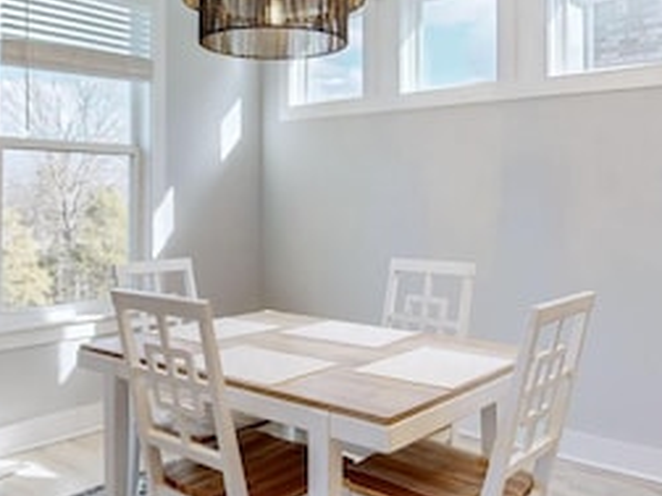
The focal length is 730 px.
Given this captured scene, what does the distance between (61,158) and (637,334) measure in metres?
2.92

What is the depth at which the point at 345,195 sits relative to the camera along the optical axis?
4.19 meters

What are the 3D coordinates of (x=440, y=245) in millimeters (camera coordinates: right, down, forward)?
(581, -18, 3769)

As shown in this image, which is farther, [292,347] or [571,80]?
[571,80]

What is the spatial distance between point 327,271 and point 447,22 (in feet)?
5.16

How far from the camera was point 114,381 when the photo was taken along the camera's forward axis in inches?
91.8

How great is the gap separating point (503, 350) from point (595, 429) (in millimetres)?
1256

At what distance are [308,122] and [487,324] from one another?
164 cm

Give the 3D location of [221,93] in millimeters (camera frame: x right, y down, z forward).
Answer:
(-638, -939, 4418)

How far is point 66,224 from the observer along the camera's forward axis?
3854 mm

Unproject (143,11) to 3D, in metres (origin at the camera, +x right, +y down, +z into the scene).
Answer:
(-1.01, -1.30, 4.05)

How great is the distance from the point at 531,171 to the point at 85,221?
2.30 metres

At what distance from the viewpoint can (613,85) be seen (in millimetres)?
3102

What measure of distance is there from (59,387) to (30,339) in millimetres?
303

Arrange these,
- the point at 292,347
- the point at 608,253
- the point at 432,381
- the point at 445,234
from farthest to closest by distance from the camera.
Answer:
the point at 445,234 → the point at 608,253 → the point at 292,347 → the point at 432,381

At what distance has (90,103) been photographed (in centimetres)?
392

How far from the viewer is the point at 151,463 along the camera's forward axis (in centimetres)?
210

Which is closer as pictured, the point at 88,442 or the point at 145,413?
the point at 145,413

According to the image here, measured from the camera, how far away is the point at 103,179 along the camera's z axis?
13.1 feet

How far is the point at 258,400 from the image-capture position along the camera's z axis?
190cm

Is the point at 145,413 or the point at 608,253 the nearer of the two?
the point at 145,413

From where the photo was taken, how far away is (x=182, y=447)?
1.97 metres

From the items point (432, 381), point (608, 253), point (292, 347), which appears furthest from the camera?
point (608, 253)
